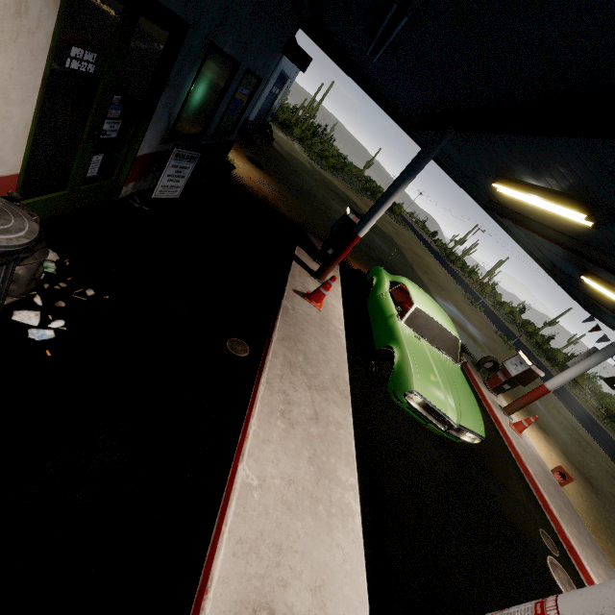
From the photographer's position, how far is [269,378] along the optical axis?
3.84 metres

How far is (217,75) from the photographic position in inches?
213

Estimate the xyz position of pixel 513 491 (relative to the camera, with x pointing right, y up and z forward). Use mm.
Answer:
(4320, -3857, 6445)

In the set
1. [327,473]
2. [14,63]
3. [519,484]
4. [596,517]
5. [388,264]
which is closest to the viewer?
[14,63]

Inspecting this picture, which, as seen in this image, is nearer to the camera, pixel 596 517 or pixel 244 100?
pixel 244 100

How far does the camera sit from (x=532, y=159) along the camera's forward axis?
185 inches

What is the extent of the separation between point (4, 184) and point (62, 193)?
0.99 metres

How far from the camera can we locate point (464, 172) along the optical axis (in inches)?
362

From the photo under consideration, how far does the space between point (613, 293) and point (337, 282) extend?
6.41 meters

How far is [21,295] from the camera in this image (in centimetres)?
278

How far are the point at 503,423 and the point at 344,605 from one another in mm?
7946

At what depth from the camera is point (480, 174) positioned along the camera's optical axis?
789 cm

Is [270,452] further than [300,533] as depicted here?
Yes

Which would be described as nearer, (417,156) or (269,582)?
(269,582)

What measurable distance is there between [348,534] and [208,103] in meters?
7.05

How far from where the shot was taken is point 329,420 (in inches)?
157

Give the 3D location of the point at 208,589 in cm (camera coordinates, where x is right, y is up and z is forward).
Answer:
(-67, -189, 206)

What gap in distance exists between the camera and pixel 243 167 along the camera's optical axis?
34.9 feet

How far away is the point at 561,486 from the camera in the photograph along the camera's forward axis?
8.27 meters

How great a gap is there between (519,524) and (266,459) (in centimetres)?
563

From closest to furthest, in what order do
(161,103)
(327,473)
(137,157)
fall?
(327,473) < (161,103) < (137,157)

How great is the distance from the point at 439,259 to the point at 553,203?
39.7 meters

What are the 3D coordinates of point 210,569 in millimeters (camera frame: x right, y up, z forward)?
(-681, -1846, 2168)
